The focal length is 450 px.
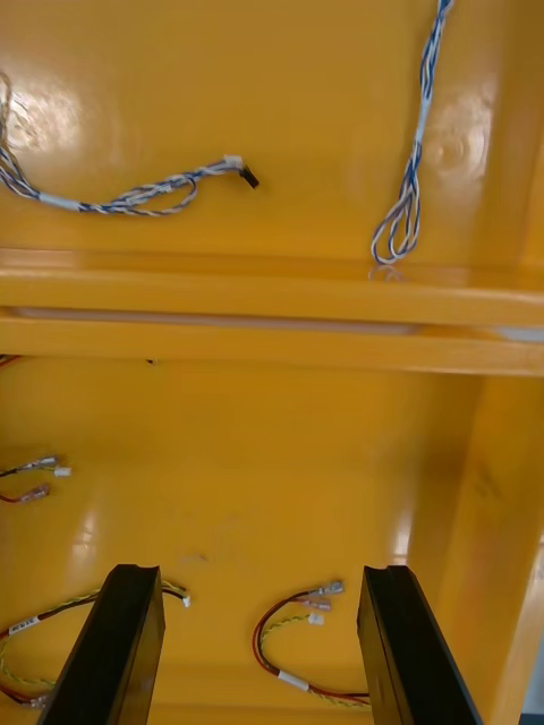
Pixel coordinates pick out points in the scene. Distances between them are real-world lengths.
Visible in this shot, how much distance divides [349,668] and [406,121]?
341 millimetres

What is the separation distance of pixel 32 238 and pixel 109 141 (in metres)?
0.06

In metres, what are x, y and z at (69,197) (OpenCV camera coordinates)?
(-0.096, -0.082, 0.222)

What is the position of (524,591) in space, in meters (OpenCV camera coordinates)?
(0.133, 0.116, 0.224)

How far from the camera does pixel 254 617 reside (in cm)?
29.2

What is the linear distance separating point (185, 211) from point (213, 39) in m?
0.08

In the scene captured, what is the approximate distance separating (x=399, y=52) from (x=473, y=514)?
9.83 inches

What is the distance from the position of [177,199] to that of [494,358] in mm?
164

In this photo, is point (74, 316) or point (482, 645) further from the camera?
point (482, 645)

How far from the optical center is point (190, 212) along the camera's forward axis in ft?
0.74

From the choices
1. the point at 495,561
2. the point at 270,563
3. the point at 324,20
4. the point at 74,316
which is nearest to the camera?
the point at 74,316

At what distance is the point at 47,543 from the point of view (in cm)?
27.4

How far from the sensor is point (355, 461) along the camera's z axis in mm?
264

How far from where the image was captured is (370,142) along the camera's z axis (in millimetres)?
218

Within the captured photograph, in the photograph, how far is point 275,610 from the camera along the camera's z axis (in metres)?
0.29

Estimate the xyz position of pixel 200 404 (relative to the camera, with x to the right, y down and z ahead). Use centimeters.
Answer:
(-3.5, 2.4, 25.3)

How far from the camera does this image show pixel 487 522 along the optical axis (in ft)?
0.82

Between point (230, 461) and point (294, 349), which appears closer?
point (294, 349)

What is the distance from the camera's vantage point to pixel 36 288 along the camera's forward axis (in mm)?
172

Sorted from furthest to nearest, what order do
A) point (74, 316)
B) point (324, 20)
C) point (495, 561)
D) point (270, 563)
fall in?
point (270, 563), point (495, 561), point (324, 20), point (74, 316)

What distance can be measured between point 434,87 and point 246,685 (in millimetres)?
381

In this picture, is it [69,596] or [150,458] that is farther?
[69,596]

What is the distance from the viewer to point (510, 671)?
239 mm
